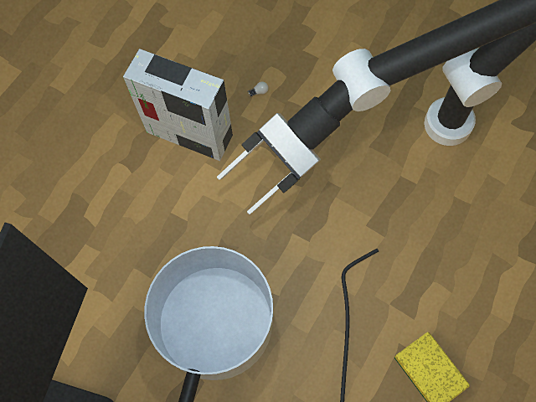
Question: Depth to the bulb at (258, 89), please.
A. 127.7 cm
B. 75.5 cm
Answer: A

Question: I want to know how far the pot at (209, 315) is from the camera.
A. 36.3 cm
B. 64.4 cm
C. 114.1 cm
D. 202.3 cm
Answer: C

Question: Which is at less depth: point (141, 0) or the box at (180, 104)?
A. point (141, 0)
B. the box at (180, 104)
Answer: B

Question: How far does the camera sit from the sponge at (431, 370)?
A. 73.7 cm
B. 50.3 cm
C. 108.1 cm
D. 158.4 cm
Answer: C

Question: Report the point-to-point distance between point (95, 295) and the box at (180, 104).
A. 19.9 cm
B. 36.6 cm
Answer: B

Question: How far away from the viewer does point (399, 146) sit?
A. 124.9 cm
B. 61.5 cm
C. 30.3 cm
D. 253.8 cm
Answer: A

Question: i need the depth for point (213, 248)
A. 172.2 cm
B. 106.8 cm
C. 41.1 cm
D. 66.2 cm
Answer: B

